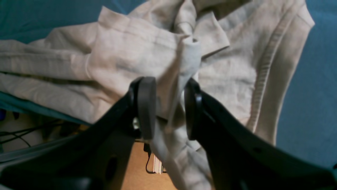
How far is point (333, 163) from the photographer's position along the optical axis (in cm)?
13.2

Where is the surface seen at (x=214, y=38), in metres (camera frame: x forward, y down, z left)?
(0.104, -0.041, -0.033)

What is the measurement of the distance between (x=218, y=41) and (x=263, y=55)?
32 mm

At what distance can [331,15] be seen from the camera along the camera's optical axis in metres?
0.132

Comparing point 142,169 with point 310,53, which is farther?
point 142,169

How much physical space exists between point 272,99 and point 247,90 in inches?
0.64

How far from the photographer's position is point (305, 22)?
0.085 metres

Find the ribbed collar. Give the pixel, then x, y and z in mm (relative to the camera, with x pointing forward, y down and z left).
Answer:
(263,71), at (100, -17, -66)

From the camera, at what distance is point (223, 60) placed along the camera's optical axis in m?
0.108

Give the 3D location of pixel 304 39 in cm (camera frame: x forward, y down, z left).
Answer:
(8.5, -3.3, -8.1)

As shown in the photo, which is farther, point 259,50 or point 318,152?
point 318,152

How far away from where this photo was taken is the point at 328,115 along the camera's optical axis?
5.24 inches

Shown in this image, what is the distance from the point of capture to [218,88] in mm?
111

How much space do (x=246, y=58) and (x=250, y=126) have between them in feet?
0.169

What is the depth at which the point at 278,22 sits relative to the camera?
0.293ft

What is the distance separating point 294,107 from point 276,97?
72 mm

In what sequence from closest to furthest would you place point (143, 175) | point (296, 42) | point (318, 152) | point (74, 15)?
point (296, 42)
point (318, 152)
point (74, 15)
point (143, 175)

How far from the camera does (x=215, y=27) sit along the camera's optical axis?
0.341 feet
